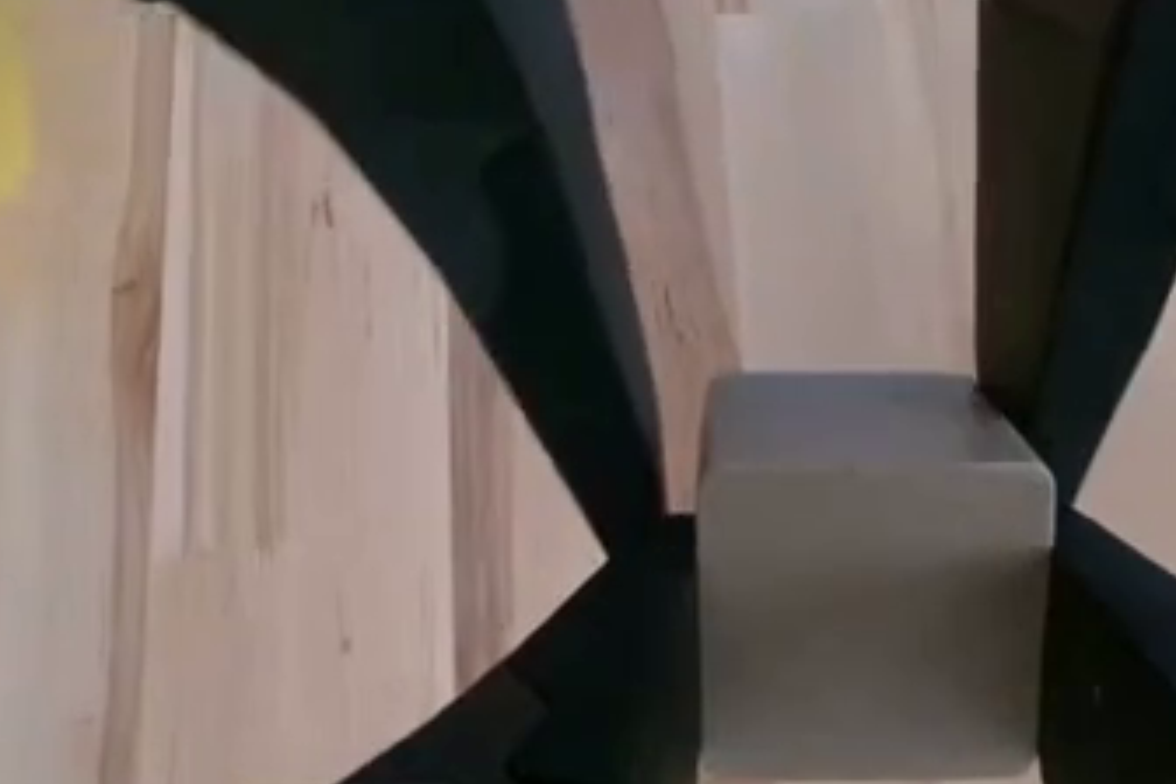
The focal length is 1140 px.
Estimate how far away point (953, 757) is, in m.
0.10
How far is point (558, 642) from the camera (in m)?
0.08
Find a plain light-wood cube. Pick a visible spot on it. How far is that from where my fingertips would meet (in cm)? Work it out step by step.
Where the fingertips would meet: at (853, 562), depth ≈ 10.9 cm
Plain light-wood cube: at (869, 575), depth ≈ 9.8 cm
Ahead = object depth - fingertip depth = 9.8 - 10.9 = -1.1 cm
Right of the fingertips ≈ 0.0 cm
Down from the fingertips ≈ -0.1 cm
Total distance = √(ahead² + right² + down²) = √((-1.1)² + 0.0² + (-0.1)²) = 1.1 cm
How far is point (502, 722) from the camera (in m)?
0.07
